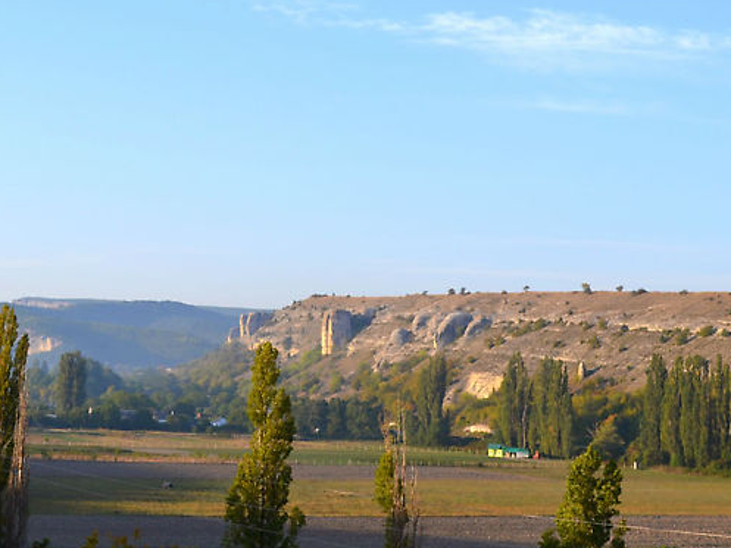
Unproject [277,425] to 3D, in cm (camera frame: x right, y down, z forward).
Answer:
(-255, 439, 3504)

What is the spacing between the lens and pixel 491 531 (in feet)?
243

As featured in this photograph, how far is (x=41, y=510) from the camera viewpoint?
73.7 meters

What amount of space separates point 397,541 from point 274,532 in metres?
4.65

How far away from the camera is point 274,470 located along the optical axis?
34.7m

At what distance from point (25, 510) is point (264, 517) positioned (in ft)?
29.6

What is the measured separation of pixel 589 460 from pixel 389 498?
17.0 ft

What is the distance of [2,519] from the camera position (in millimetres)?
37821

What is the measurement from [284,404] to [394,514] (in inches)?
239

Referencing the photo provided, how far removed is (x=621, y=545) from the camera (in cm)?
3009

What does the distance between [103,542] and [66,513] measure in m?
13.6

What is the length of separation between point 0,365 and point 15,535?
661cm

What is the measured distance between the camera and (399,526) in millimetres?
30181

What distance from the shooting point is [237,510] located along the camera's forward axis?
34.0m

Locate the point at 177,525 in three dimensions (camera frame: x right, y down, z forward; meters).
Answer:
(-10.74, 14.36, 68.69)

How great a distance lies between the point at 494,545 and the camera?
6711cm

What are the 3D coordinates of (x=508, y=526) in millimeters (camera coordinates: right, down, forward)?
(8956, 15916, 76482)

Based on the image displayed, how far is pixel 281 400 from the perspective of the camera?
35286 millimetres
